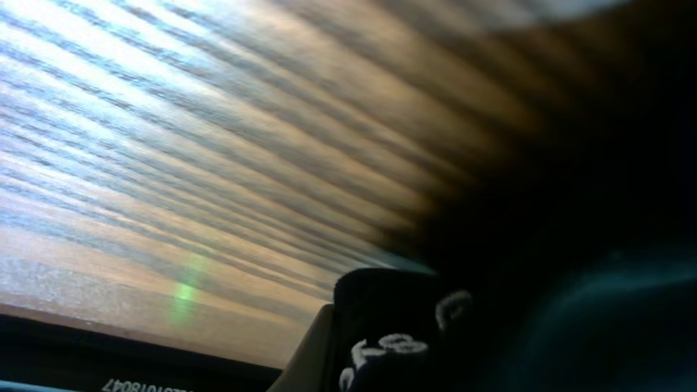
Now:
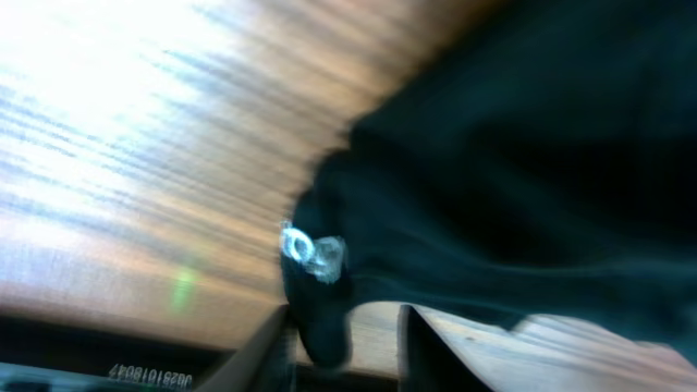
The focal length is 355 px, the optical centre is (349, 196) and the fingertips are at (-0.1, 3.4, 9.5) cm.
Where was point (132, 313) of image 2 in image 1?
[129, 324]
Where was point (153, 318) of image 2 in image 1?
[152, 330]
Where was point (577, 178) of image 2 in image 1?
out of view
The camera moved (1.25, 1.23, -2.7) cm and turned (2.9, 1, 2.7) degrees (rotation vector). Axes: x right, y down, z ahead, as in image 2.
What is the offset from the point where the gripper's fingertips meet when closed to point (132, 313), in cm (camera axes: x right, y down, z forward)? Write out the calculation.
In image 1: (129, 324)
Lens distortion: small
With the camera's turn undone = (129, 324) rotated by (-2.9, -1, -2.7) degrees = (123, 357)
Parallax in y = 357 - 313 = 44 px
Pixels from centre = 357 - 196 = 161 px
Depth = (focal length * move down - pixels from centre * move ahead) / parallax = (355 * 1.23 - 161 * (-2.7)) / 44 = (436.65 - (-434.7)) / 44 = 871.35 / 44 = 19.8 cm
Right of the camera ≈ -12.3 cm
Down from the camera ≈ 6.6 cm
Offset = (right, down, depth) - fingertips = (-12.3, 6.6, 19.8) - (-0.1, 3.4, 9.5) = (-12.2, 3.2, 10.3) cm
Would closing now pinch that exact spot? no
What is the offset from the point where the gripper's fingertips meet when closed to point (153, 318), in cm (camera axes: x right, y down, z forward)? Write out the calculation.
In image 1: (152, 330)
Lens distortion: small
With the camera's turn undone = (152, 330) rotated by (-2.9, -1, -2.7) degrees = (147, 362)
Parallax in y = 362 - 318 = 44 px
Pixels from centre = 362 - 196 = 166 px
Depth = (focal length * move down - pixels from centre * move ahead) / parallax = (355 * 1.23 - 166 * (-2.7)) / 44 = (436.65 - (-448.2)) / 44 = 884.85 / 44 = 20.1 cm
Right of the camera = (x - centre x) * depth / focal length = (153 - 349) * 20.1 / 355 = -11.1 cm
Down from the camera = (y - centre y) * depth / focal length = (318 - 196) * 20.1 / 355 = 6.9 cm
Offset = (right, down, depth) - fingertips = (-11.1, 6.9, 20.1) - (-0.1, 3.4, 9.5) = (-11.0, 3.5, 10.6) cm
Would closing now pinch that exact spot? no
